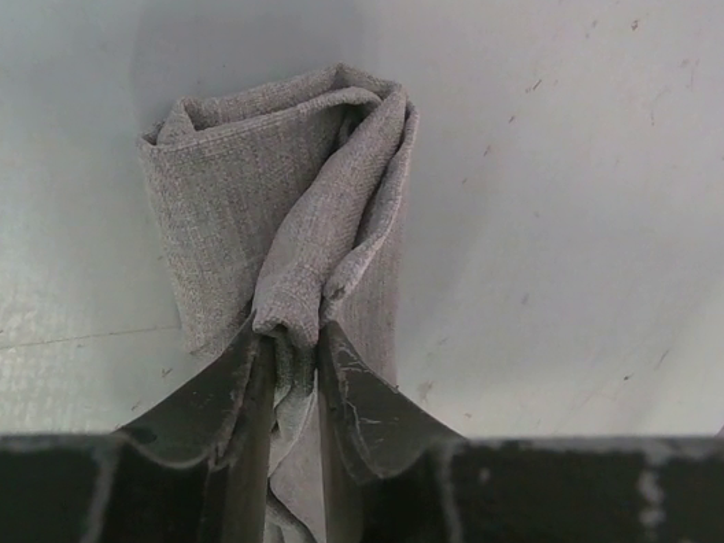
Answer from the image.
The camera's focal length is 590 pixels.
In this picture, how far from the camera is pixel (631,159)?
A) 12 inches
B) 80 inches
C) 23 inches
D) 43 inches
A
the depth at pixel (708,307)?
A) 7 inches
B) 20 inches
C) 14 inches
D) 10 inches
B
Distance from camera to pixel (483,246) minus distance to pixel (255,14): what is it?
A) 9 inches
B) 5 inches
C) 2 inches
B
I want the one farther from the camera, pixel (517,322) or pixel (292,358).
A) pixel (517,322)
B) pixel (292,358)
A
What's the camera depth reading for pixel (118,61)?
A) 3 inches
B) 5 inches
B
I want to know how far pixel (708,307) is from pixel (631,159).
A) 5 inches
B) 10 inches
B
